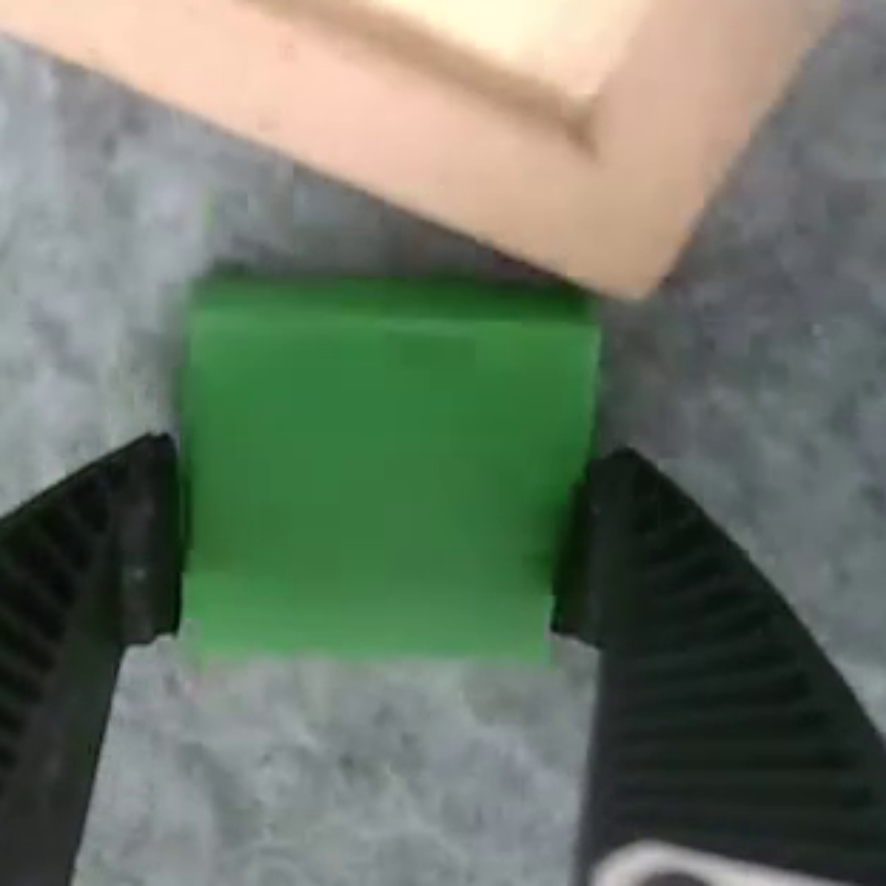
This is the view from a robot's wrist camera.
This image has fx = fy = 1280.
**Question:** Before the grasp: does the green square at pixel (383, 434) fit within a 2 inches grip aperture?
**Answer:** Yep.

**Question:** How far is the green square at pixel (383, 434) from me, looking through this camera? Tell me briefly.
**Answer:** The green square at pixel (383, 434) lies at roughly 4 inches from the camera.

